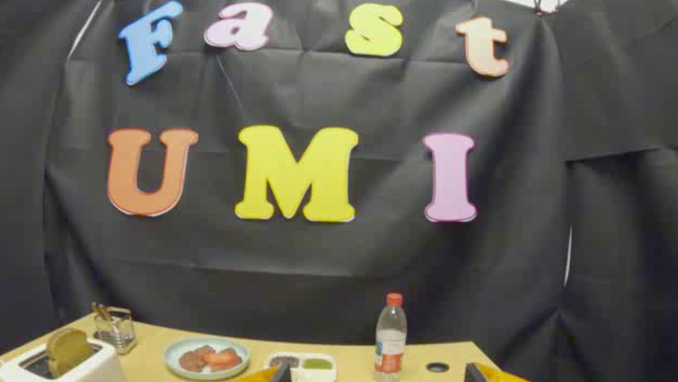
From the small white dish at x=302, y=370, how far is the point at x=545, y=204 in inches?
About 35.8 inches apart.

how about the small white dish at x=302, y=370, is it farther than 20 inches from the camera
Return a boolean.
true

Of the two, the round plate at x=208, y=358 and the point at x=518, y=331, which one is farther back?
It would be the point at x=518, y=331.

